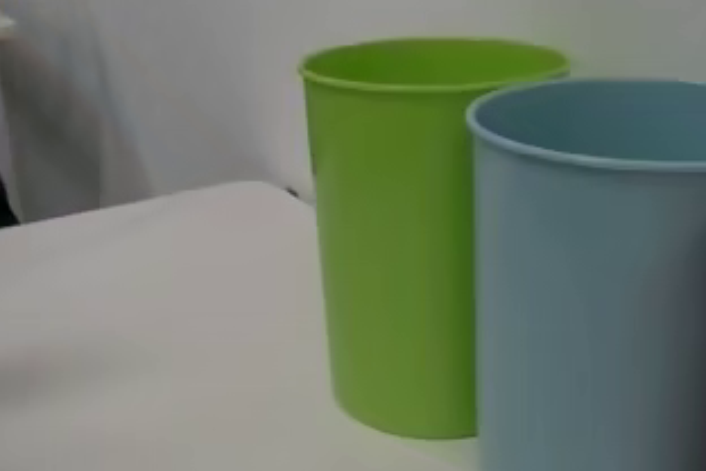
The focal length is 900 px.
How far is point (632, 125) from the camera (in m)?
0.475
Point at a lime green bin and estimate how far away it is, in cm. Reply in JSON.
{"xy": [390, 146], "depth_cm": 47.9}
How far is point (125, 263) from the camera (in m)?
0.832
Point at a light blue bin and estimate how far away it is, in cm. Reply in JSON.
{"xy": [612, 261], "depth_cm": 35.4}
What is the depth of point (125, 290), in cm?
77.8
